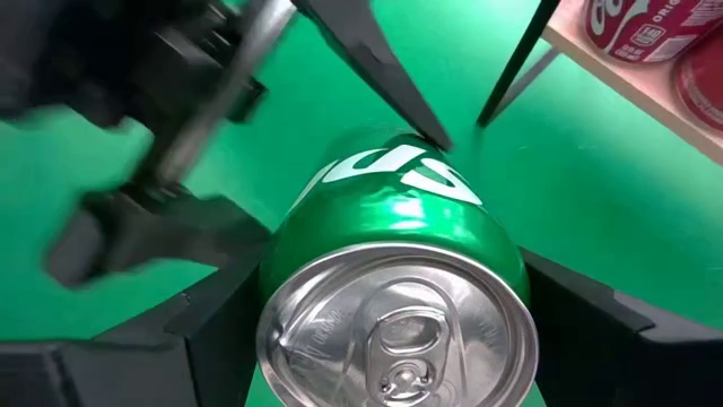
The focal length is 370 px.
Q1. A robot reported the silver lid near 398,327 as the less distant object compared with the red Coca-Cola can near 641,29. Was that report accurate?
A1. yes

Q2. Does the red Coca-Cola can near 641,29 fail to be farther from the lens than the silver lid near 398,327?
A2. no

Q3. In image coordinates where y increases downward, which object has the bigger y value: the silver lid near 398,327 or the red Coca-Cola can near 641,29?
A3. the silver lid

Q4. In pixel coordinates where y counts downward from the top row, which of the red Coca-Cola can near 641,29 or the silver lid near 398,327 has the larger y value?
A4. the silver lid

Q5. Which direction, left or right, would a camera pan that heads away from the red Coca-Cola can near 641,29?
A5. left

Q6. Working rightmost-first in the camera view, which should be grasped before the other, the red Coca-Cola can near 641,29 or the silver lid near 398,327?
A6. the red Coca-Cola can

